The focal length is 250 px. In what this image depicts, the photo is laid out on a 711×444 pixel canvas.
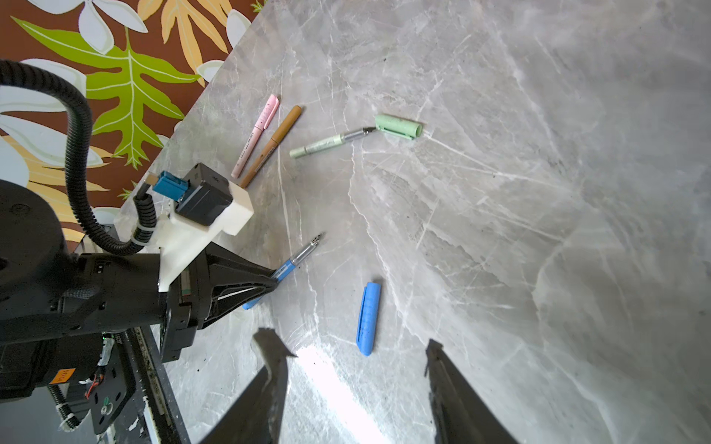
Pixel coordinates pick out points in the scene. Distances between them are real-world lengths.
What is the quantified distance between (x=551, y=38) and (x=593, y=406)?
29.4cm

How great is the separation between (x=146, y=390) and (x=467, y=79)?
0.534 m

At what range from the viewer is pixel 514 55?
0.836 ft

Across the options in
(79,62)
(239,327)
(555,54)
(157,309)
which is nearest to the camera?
(157,309)

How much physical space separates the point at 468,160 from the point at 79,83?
2.145 ft

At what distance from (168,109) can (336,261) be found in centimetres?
55.4

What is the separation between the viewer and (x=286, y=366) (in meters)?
0.092

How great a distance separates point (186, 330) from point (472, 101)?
333mm

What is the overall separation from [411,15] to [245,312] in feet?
1.368

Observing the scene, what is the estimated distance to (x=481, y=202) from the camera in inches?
8.86

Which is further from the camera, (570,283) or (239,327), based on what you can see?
(239,327)

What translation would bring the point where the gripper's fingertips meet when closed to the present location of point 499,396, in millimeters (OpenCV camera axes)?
(105, 68, 85)

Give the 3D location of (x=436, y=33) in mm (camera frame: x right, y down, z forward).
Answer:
(101, -216, 307)

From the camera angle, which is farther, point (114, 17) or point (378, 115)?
point (114, 17)

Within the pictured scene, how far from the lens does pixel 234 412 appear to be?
6.4 centimetres

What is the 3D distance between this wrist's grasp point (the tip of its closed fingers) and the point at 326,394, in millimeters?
170

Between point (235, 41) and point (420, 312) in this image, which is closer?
point (420, 312)

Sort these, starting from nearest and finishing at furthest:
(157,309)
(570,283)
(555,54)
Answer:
(570,283), (157,309), (555,54)

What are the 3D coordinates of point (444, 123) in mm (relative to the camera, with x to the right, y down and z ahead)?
(95, -97, 265)

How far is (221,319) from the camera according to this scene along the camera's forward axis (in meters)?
0.310

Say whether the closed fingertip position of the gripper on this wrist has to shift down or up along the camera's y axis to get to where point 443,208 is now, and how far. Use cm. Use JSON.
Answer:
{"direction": "up", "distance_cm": 6.2}

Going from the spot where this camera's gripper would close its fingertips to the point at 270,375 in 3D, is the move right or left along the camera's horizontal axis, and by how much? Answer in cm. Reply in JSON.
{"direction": "left", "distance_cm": 2.5}

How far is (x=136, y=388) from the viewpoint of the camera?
33.6 centimetres

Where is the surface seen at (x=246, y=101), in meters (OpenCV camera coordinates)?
(-0.193, -0.199, 0.442)

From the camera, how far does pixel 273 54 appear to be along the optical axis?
0.451m

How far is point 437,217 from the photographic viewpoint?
0.237 m

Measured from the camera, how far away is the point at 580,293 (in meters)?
0.178
